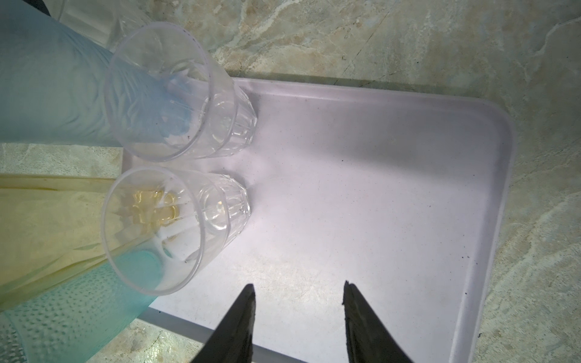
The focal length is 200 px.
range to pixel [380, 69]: 7.5 in
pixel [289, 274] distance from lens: 8.4 in
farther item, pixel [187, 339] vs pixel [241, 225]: pixel [187, 339]
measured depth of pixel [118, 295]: 7.5 in
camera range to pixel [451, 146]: 7.0 in
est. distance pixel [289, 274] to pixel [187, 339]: 6.1 in
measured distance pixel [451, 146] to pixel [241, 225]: 8.1 in
